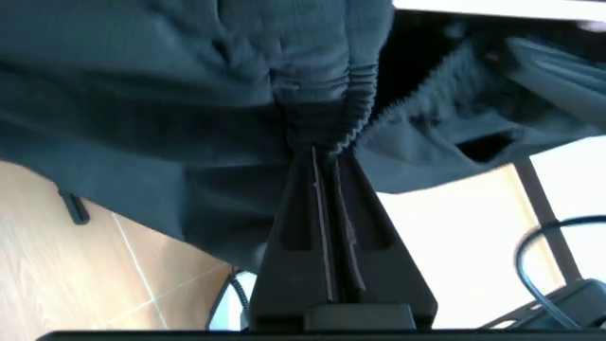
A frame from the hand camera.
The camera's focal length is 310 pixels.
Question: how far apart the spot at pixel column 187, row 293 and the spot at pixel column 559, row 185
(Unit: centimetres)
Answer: Approx. 157.4 centimetres

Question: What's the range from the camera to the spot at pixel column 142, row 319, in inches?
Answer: Approx. 41.2 inches

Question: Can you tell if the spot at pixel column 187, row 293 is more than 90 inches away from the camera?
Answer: Nope

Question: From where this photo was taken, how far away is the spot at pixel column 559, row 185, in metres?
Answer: Approx. 1.312 metres

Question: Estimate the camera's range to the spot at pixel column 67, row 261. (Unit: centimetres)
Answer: Approx. 101.1 centimetres

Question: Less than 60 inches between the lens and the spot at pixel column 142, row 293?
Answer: Yep

